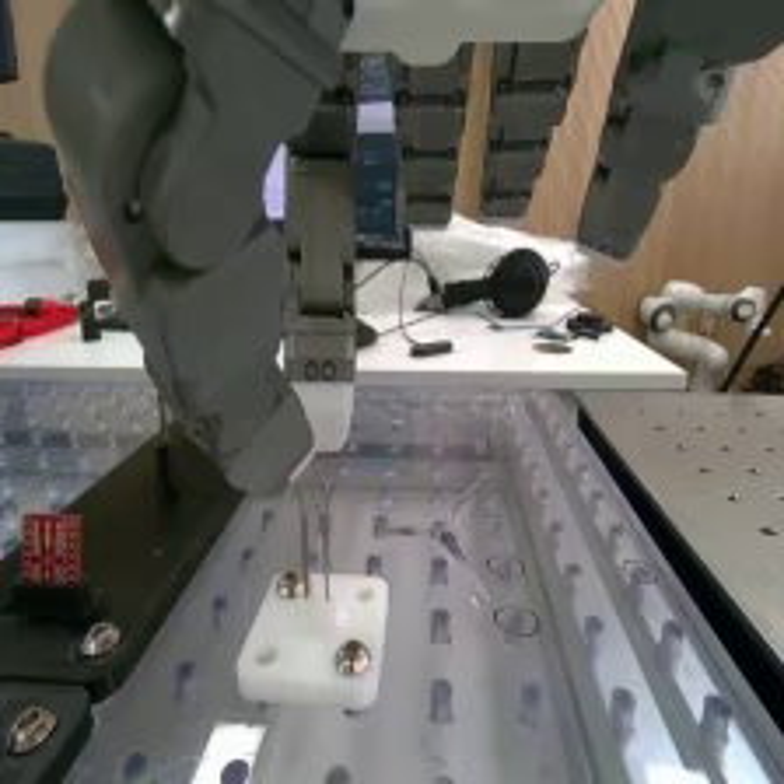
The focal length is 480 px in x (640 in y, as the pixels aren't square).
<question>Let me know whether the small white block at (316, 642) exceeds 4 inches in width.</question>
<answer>no</answer>
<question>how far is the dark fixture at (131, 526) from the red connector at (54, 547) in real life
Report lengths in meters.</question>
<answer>0.040 meters</answer>
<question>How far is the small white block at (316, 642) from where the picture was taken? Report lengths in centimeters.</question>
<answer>14.1 centimeters</answer>
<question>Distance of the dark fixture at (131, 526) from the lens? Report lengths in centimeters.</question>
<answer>19.3 centimeters</answer>
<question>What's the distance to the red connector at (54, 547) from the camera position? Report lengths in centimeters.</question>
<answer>15.3 centimeters</answer>
